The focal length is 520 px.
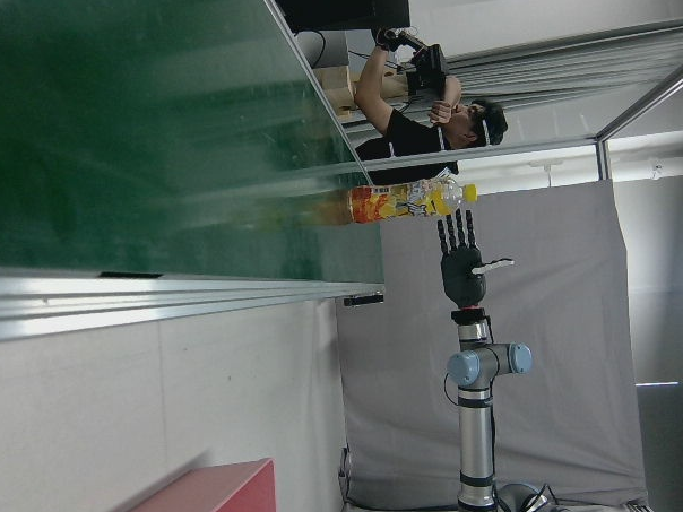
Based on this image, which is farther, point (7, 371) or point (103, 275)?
point (7, 371)

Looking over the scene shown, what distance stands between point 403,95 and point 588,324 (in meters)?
1.24

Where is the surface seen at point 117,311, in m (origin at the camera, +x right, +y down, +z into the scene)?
(-0.086, 0.021, 0.202)

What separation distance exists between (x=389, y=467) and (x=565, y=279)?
0.84 meters

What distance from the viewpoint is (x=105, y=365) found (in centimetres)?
52.1

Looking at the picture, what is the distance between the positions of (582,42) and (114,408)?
9.270 ft

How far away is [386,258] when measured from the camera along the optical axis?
174.5 cm

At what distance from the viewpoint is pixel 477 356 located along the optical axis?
122.3 centimetres

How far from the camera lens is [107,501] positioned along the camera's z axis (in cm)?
50.7

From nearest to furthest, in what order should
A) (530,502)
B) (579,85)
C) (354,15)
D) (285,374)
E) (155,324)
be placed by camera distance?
1. (155,324)
2. (285,374)
3. (530,502)
4. (354,15)
5. (579,85)

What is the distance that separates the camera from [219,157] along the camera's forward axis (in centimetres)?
32.0

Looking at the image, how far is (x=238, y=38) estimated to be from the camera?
14.83 inches

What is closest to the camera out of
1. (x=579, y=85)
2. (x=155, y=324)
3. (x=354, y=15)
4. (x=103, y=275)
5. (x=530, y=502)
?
(x=103, y=275)

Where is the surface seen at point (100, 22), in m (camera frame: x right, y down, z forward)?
(-0.093, -0.090, 0.201)

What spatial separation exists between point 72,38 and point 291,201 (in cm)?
31.3

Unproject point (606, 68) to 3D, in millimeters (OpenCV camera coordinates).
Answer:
(1421, -1007, 2759)

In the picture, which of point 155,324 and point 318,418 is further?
point 318,418

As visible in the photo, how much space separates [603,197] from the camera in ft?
5.40

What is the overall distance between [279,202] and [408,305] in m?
1.32

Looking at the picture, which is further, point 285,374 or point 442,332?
point 442,332

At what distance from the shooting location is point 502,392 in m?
1.68

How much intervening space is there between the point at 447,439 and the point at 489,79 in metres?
2.03

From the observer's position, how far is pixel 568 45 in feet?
8.59
